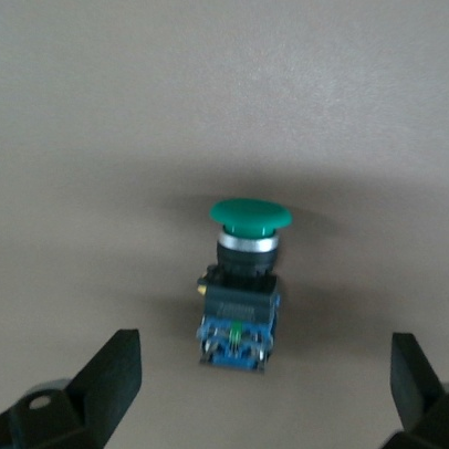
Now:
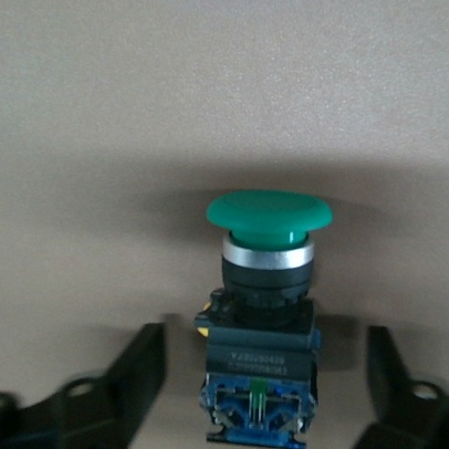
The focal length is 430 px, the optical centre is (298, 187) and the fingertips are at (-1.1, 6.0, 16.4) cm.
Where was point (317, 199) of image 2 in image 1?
[284, 207]
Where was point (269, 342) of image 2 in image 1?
[245, 299]
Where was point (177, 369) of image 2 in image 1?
[181, 316]
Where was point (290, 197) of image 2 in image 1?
[265, 204]
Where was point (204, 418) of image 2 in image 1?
[199, 349]
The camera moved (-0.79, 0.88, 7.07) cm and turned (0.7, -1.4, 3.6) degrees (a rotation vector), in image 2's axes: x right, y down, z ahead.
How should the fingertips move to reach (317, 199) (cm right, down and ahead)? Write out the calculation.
Match in image 1: (284, 207)
Lens distortion: small
Without the rotation = (284, 207) rotated by (-0.7, 1.4, -3.6) degrees = (296, 213)
Shift in x = 296 - 317 = -21 px
Pixels from centre = 296 - 298 = -2 px
Depth = (focal length * move right - pixels from centre * move ahead) / shift = (430 * (-0.79) - (-2) * 7.07) / (-21) = (-339.7 - (-14.14)) / (-21) = -325.56 / (-21) = 15.5 cm
Right of the camera = (x - centre x) * depth / focal length = (317 - 298) * 15.5 / 430 = 0.7 cm
Down from the camera = (y - centre y) * depth / focal length = (199 - 187) * 15.5 / 430 = 0.4 cm
Offset = (right, down, depth) - fingertips = (0.7, 0.4, 15.5) - (-1.1, 6.0, 16.4) = (1.8, -5.6, -0.9) cm
Between the fingers? no
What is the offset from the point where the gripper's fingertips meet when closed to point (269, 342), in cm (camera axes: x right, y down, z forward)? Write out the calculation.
Match in image 1: (245, 299)
Lens distortion: small
Without the rotation = (245, 299) rotated by (-0.7, 1.4, -3.6) degrees = (263, 307)
Shift in y = 307 - 342 = -35 px
Pixels from centre = 307 - 187 = 120 px
Depth = (focal length * move down - pixels from centre * move ahead) / shift = (430 * 0.88 - 120 * 7.07) / (-35) = (378.4 - 848.4) / (-35) = -470 / (-35) = 13.4 cm
Right of the camera = (x - centre x) * depth / focal length = (269 - 298) * 13.4 / 430 = -0.9 cm
Down from the camera = (y - centre y) * depth / focal length = (342 - 187) * 13.4 / 430 = 4.8 cm
Offset = (right, down, depth) - fingertips = (-0.9, 4.8, 13.4) - (-1.1, 6.0, 16.4) = (0.2, -1.2, -3.0) cm
Between the fingers? maybe
